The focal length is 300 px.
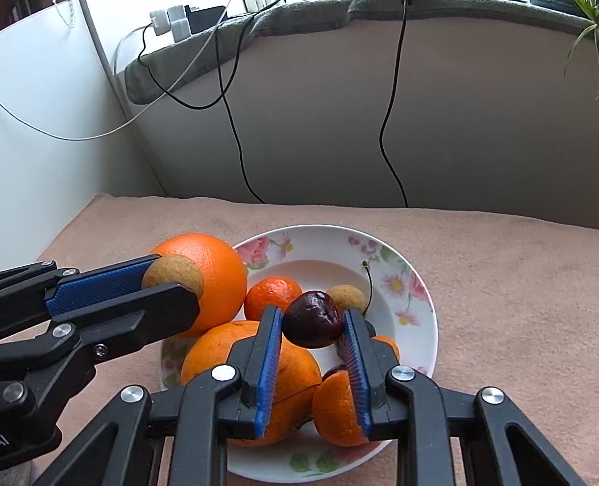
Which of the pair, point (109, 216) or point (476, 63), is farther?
point (109, 216)

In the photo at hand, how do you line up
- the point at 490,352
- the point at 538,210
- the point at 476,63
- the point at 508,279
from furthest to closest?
the point at 538,210
the point at 476,63
the point at 508,279
the point at 490,352

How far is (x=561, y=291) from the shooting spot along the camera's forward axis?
0.540 ft

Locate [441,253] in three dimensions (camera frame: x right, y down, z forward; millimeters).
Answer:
(114, 9, 223)

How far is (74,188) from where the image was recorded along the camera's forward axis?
427 millimetres

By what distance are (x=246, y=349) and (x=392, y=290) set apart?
12.0 cm

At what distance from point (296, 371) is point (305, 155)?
0.34 m

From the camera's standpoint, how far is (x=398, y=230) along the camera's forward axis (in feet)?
0.83

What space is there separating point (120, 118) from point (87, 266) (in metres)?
0.34

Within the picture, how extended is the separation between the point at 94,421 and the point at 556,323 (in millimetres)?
254

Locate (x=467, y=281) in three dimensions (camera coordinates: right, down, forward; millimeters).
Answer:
(125, 29, 199)

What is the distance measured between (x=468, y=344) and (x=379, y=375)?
0.13 metres

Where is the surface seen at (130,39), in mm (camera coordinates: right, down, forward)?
(-345, -408, 434)

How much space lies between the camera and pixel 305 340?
0.11m

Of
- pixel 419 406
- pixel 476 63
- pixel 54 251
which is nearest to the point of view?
pixel 419 406

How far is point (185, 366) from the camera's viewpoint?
0.14 metres

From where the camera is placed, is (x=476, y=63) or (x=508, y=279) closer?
(x=508, y=279)

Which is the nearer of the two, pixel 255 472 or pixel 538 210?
pixel 255 472

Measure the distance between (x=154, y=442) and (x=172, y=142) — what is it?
0.54 m

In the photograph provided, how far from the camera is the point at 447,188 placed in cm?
37.7

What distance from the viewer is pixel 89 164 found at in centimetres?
44.9

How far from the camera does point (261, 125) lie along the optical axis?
0.41 meters

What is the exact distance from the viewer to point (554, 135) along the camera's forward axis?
0.26m
